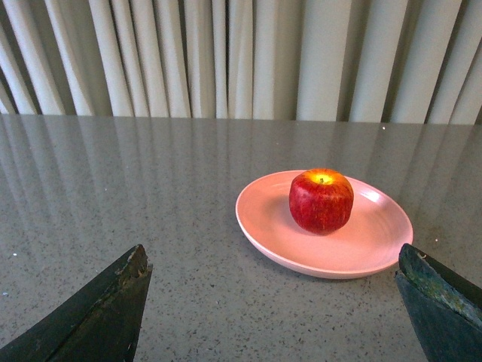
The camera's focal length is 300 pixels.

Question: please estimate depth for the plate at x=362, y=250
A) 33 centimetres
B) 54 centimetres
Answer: A

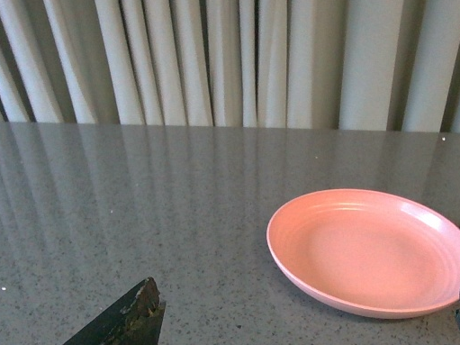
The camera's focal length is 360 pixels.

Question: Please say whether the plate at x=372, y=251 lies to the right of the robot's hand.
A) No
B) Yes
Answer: B

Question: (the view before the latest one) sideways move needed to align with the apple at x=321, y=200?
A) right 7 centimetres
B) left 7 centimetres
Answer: A

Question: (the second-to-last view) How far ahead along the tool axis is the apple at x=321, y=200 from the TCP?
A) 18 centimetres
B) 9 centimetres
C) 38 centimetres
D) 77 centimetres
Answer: A

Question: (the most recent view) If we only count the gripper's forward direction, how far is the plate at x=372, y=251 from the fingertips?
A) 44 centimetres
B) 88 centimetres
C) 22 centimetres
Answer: C

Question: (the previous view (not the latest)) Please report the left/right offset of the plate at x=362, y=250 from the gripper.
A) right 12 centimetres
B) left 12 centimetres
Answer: A

